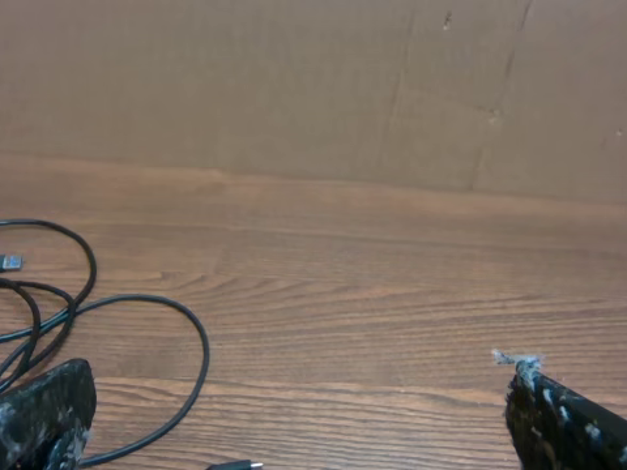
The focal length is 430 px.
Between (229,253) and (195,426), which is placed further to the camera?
(229,253)

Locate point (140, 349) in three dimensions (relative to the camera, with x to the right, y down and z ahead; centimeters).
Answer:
(-12.8, 8.4, 31.0)

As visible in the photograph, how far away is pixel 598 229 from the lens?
0.579m

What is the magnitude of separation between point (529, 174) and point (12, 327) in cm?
66.2

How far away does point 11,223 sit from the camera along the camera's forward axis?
0.430 m

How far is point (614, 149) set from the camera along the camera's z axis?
24.82 inches

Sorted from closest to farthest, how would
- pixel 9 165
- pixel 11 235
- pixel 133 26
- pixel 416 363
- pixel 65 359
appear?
pixel 65 359 < pixel 416 363 < pixel 11 235 < pixel 133 26 < pixel 9 165

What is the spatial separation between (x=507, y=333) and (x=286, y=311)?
194 millimetres

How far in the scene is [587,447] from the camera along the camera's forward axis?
0.232ft

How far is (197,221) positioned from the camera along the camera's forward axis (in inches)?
18.84

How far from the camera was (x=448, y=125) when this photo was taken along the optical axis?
1.966ft

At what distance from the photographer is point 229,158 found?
1.974ft

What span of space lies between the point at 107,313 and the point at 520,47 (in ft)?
1.891

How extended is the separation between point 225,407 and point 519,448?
0.731 feet

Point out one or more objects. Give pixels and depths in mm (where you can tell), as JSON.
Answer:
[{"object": "brown cardboard wall", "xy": [306, 80], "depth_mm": 557}, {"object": "cables", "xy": [45, 315]}]

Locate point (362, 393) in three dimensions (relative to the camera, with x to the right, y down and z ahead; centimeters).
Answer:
(3.5, 11.2, 29.9)

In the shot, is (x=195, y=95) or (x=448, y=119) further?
(x=448, y=119)

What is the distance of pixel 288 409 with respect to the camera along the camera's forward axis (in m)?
0.282
